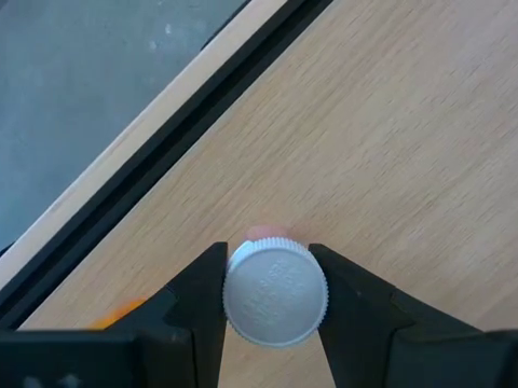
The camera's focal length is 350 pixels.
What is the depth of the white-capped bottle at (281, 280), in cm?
8.7
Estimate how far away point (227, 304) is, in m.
0.09
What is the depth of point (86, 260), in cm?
16.3
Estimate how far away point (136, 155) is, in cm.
18.9
